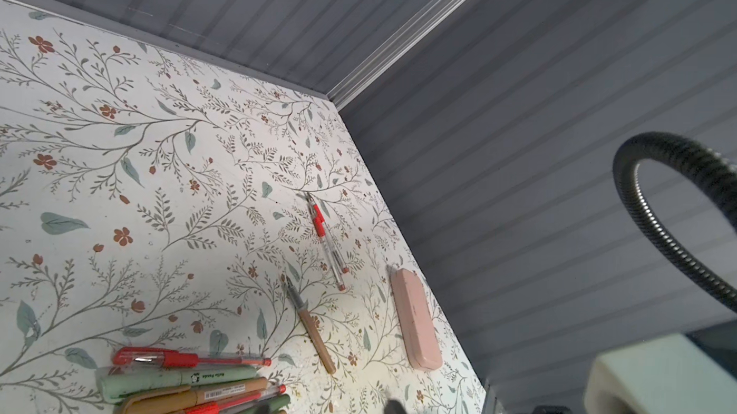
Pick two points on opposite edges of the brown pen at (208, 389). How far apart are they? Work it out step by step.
Actual size: about 12.4 cm
Edge pixels: (116, 413), (258, 377)
Size in pixels = sqrt((258 - 116)^2 + (413 - 377)^2) = 146 px
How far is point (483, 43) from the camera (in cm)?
74.3
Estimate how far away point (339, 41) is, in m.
0.73
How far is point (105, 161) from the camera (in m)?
0.33
